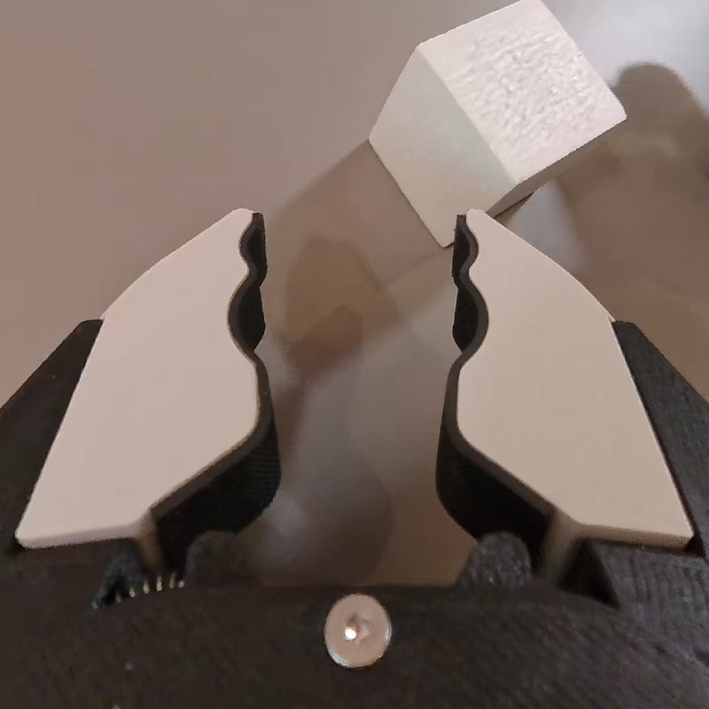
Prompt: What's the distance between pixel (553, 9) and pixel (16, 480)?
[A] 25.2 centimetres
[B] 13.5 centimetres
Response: [A]

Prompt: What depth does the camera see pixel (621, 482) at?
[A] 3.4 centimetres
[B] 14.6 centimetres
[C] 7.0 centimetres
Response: [C]

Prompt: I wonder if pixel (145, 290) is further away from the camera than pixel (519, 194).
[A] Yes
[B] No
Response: [B]

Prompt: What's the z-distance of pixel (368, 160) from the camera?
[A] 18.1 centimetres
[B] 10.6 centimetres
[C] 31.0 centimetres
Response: [A]

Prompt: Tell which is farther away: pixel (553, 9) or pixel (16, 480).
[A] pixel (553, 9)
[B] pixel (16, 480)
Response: [A]

